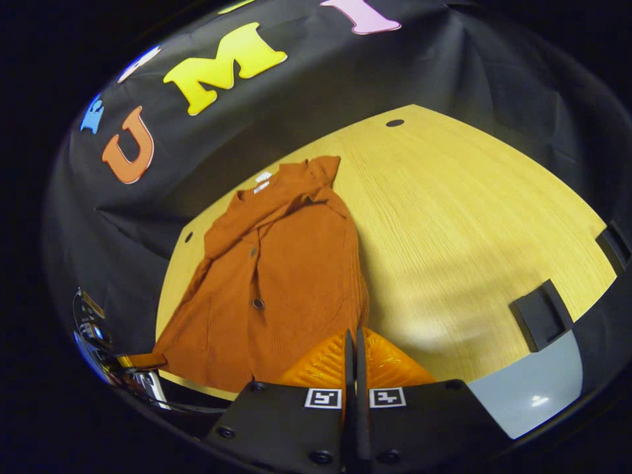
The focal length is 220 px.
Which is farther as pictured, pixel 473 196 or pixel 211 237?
pixel 211 237

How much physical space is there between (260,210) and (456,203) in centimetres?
39.7

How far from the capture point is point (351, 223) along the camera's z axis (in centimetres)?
30.0

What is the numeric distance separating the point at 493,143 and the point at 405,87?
0.42m

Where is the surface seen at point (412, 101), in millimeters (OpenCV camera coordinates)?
(302, -541, 534)

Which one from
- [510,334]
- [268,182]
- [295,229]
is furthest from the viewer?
[268,182]

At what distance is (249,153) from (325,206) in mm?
453

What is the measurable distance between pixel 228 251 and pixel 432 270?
418 mm

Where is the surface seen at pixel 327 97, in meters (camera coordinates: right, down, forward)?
(0.010, -0.491, 0.522)

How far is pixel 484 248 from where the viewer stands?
0.19 metres

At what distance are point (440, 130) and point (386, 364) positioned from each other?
0.53 m

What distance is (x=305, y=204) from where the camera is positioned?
0.41m

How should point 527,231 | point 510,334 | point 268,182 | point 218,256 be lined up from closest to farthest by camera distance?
1. point 510,334
2. point 527,231
3. point 218,256
4. point 268,182

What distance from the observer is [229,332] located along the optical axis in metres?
0.30

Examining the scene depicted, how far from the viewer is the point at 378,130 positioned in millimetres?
506

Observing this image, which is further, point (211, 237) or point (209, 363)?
point (211, 237)

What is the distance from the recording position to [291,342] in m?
0.24

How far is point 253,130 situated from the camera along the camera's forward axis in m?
0.58

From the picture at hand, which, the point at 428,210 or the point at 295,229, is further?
the point at 295,229

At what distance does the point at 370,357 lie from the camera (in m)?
0.10

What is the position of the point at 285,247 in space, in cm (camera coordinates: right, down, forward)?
(-5.3, 2.1, 36.4)

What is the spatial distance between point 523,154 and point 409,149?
245mm

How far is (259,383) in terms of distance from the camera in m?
0.07
